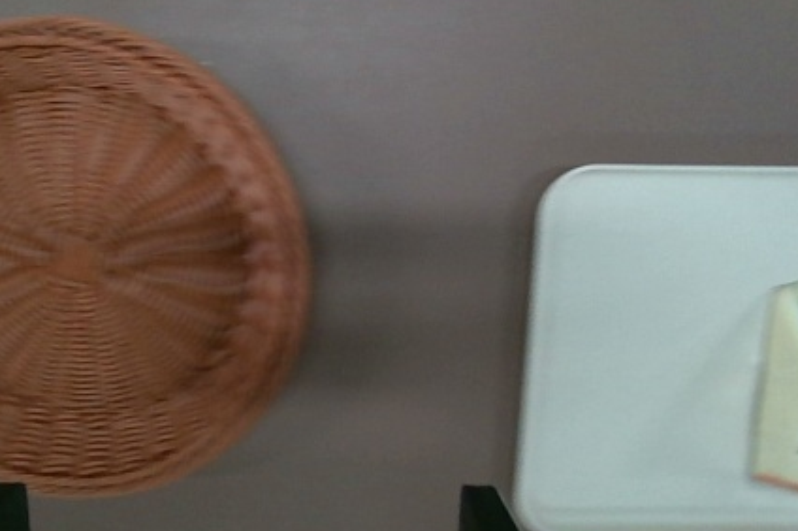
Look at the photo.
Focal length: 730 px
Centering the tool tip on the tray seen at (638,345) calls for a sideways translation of 24.2 centimetres to the right.
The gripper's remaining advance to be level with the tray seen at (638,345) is 32.6 centimetres.
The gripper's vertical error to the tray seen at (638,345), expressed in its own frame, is 6.1 centimetres down.
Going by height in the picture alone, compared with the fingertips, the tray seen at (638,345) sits higher.
